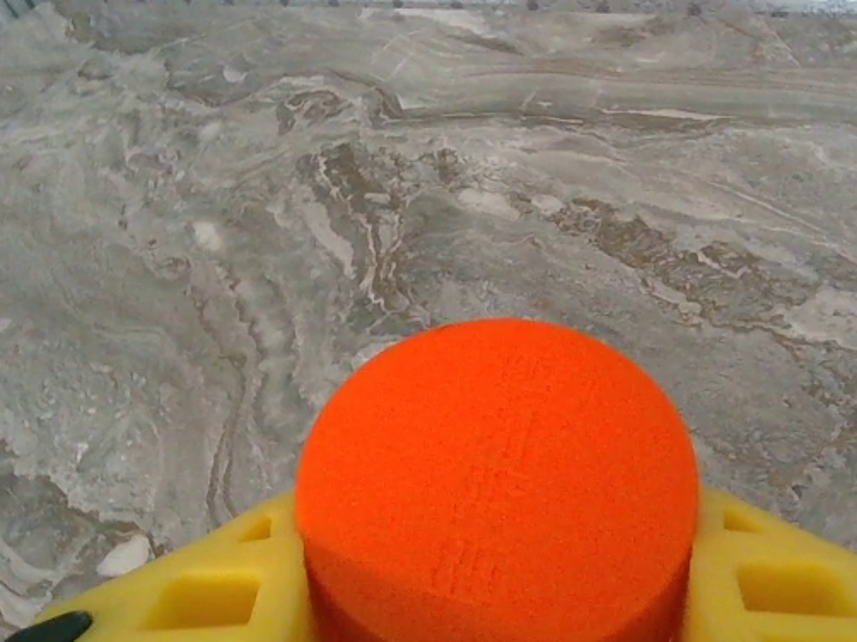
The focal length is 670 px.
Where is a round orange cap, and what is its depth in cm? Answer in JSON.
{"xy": [497, 484], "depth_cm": 7.9}
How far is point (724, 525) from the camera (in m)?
0.083
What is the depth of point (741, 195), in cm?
31.5
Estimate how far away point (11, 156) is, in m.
0.472
